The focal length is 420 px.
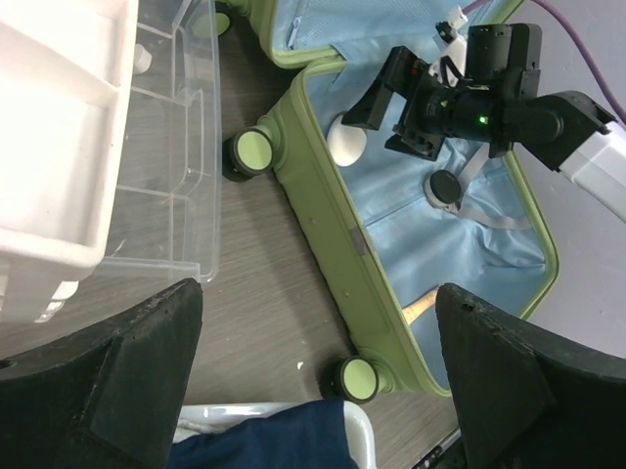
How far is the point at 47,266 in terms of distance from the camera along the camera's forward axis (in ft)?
0.606

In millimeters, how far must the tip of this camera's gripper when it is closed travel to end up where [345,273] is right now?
352

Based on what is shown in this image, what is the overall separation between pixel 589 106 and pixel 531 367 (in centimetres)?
39.3

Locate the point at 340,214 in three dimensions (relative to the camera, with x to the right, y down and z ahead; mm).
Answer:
(31, -22, 466)

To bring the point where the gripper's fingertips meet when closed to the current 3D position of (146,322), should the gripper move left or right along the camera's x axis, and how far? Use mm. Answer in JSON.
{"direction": "left", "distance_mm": 42}

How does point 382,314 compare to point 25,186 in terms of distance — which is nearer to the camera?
point 25,186

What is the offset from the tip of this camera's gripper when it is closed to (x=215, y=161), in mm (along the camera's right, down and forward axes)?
(-66, -67, 134)

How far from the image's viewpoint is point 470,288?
0.713 meters

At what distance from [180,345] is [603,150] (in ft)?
1.294

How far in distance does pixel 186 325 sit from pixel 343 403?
28.5 centimetres

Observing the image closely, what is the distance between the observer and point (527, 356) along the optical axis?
81 mm

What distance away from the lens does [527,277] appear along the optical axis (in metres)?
0.711

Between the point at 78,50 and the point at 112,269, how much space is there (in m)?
0.125

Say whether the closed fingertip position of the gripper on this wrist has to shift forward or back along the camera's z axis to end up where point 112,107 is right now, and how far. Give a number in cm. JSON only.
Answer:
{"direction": "forward", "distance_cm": 8.1}

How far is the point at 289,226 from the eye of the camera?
549 millimetres

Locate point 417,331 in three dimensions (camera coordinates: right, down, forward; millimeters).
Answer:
(153, 142, 613)

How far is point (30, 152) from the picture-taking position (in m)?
0.211

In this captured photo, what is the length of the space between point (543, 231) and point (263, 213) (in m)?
0.488

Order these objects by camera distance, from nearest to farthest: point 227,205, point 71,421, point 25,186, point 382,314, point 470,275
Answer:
1. point 71,421
2. point 25,186
3. point 382,314
4. point 227,205
5. point 470,275

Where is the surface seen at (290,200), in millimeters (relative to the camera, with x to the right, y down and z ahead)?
(-27, -43, 538)

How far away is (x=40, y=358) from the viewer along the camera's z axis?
0.079 meters

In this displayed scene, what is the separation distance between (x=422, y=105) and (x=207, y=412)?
404 millimetres

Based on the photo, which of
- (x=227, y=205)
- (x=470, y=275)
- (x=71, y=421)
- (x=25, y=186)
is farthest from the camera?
(x=470, y=275)

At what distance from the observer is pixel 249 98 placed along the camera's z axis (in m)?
0.567

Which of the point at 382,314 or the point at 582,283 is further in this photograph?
the point at 582,283

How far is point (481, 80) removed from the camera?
0.435m
